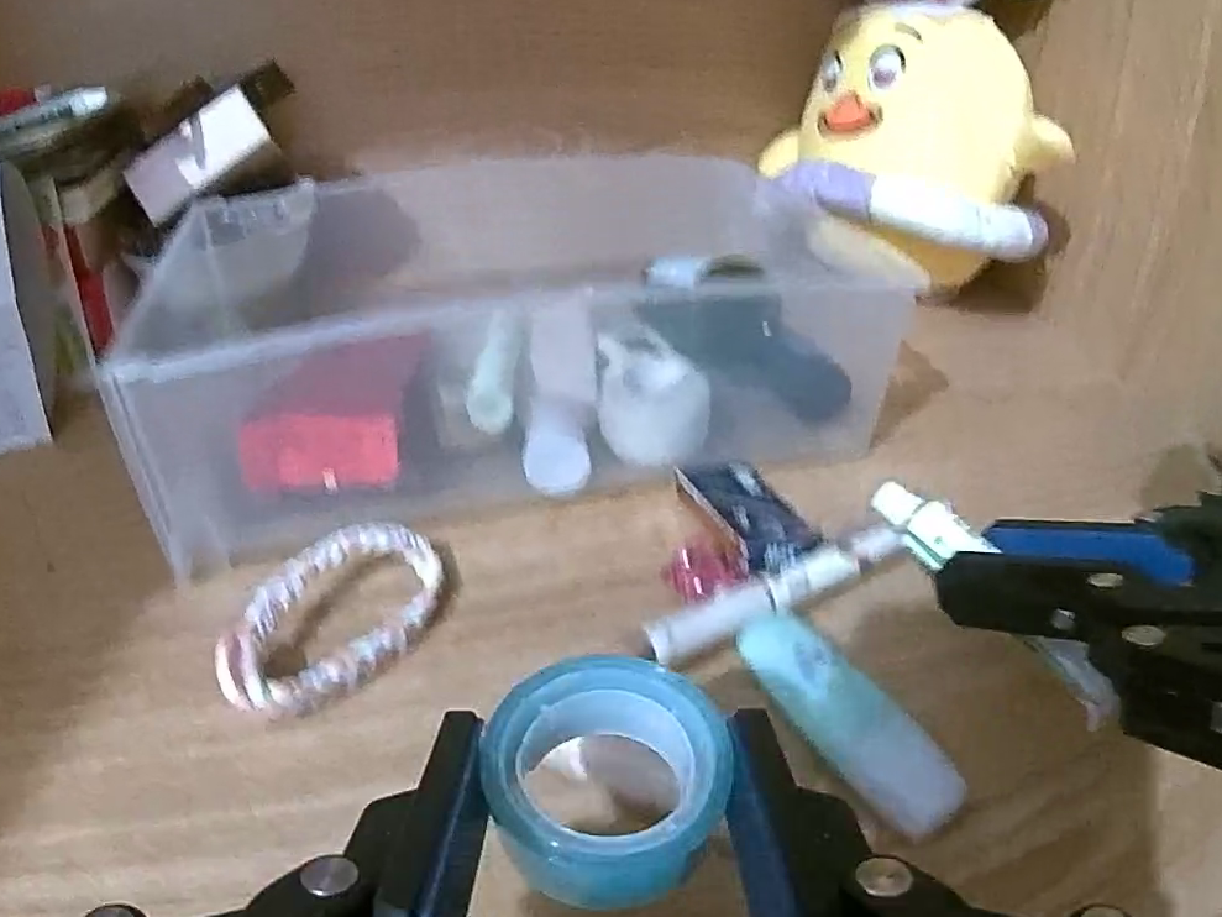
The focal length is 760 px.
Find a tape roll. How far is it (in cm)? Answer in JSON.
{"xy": [633, 700], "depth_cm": 12.1}
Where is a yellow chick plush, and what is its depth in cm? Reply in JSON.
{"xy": [921, 130], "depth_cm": 32.0}
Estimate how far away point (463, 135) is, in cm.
39.3
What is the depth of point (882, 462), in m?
0.28
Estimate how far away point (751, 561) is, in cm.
21.6
